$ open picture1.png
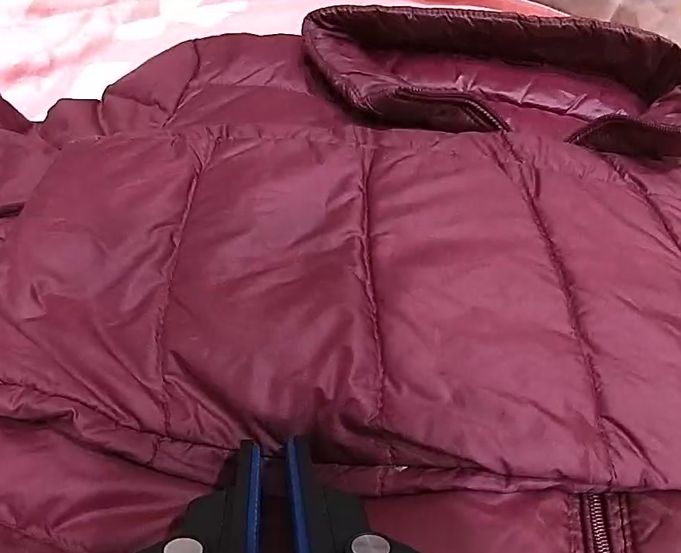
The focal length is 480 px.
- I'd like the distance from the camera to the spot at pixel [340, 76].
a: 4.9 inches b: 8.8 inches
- b
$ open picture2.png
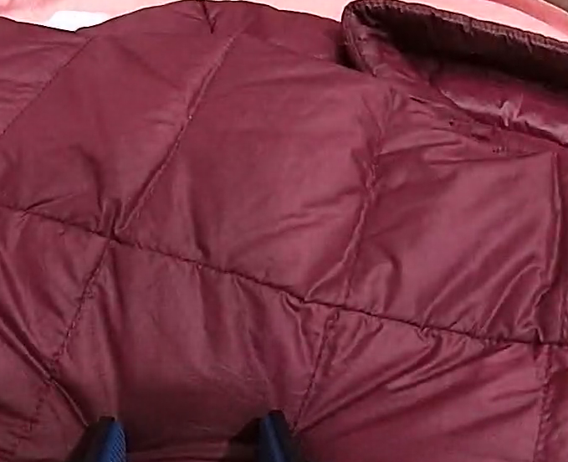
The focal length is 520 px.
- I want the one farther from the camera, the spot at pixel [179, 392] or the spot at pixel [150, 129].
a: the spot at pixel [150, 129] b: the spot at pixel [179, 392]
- a
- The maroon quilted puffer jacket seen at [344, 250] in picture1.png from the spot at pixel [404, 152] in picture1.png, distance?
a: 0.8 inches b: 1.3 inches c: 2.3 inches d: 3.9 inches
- c
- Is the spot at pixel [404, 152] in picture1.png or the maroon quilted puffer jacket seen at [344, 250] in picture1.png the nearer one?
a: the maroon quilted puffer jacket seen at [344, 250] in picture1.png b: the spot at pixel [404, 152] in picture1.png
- a
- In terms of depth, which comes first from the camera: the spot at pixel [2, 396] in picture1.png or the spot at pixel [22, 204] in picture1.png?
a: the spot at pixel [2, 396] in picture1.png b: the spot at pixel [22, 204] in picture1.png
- a
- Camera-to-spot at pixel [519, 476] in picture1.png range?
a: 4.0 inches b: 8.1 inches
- a
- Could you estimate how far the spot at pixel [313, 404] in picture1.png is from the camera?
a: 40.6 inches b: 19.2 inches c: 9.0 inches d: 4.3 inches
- d
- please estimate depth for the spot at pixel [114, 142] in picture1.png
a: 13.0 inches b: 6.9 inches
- b
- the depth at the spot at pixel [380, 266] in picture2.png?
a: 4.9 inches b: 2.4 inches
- a
